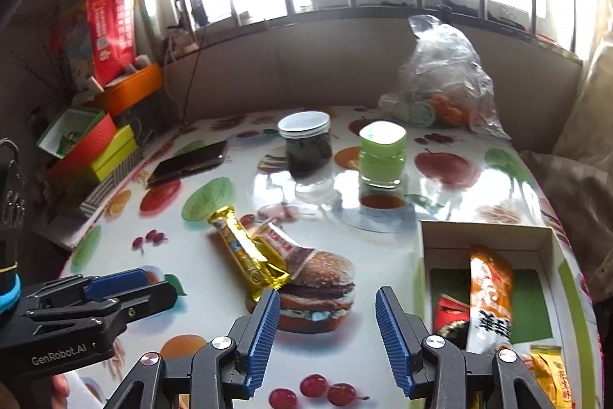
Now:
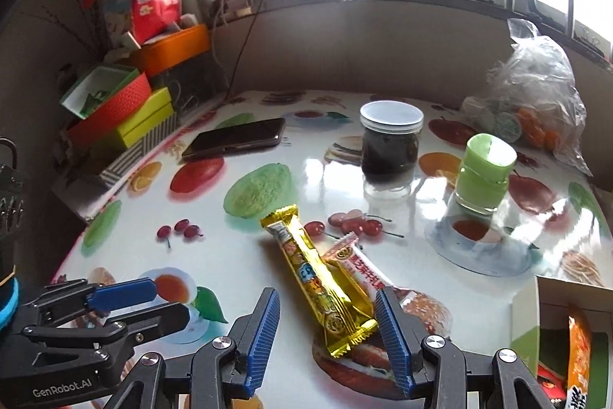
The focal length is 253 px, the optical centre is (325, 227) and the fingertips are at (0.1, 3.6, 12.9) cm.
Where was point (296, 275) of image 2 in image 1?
[230, 250]
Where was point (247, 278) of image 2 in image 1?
[200, 263]
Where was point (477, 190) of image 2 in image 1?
[377, 169]
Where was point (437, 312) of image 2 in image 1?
[341, 264]
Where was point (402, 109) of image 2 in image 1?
[311, 116]
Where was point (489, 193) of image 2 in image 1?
[387, 168]
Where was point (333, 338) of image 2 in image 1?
[256, 288]
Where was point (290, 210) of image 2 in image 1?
[228, 208]
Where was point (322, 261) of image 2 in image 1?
[249, 238]
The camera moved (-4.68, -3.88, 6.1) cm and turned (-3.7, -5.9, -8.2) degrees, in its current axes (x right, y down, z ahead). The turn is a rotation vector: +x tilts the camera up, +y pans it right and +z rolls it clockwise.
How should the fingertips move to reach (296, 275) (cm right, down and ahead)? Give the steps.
Same point in image 1: (230, 250)
Lens distortion: small
Without the rotation = (230, 250) rotated by (3.7, 5.9, 8.2) degrees = (258, 222)
Shift in y = 222 - 275 = -53 px
Pixels from centre = 222 - 227 = -5 px
Depth = (focal length * move down - pixels from centre * move ahead) / shift = (253 * (-3.88) - (-5) * 6.1) / (-53) = (-981.64 - (-30.5)) / (-53) = -951.14 / (-53) = 17.9 cm
Right of the camera = (x - centre x) * depth / focal length = (296 - 325) * 17.9 / 253 = -2.1 cm
Down from the camera = (y - centre y) * depth / focal length = (275 - 227) * 17.9 / 253 = 3.4 cm
From the fingertips = (right, down, depth) - fingertips = (-2.1, 3.4, 17.9) - (0.1, 3.6, 12.9) = (-2.2, -0.2, 5.0) cm
Between the fingers? no
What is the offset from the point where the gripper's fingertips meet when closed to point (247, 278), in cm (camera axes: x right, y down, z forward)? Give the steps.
Same point in image 1: (200, 263)
Lens distortion: large, but it mostly cancels out here
Without the rotation = (200, 263) rotated by (3.7, 5.9, 8.2) degrees = (229, 230)
Shift in y = 230 - 278 = -48 px
Pixels from centre = 230 - 227 = 3 px
Depth = (focal length * move down - pixels from centre * move ahead) / shift = (253 * (-3.88) - 3 * 6.1) / (-48) = (-981.64 - 18.3) / (-48) = -999.94 / (-48) = 20.8 cm
Right of the camera ~ -6.8 cm
Down from the camera ~ 4.4 cm
From the fingertips = (right, down, depth) - fingertips = (-6.8, 4.4, 20.8) - (0.1, 3.6, 12.9) = (-6.9, 0.8, 7.9) cm
Between the fingers? no
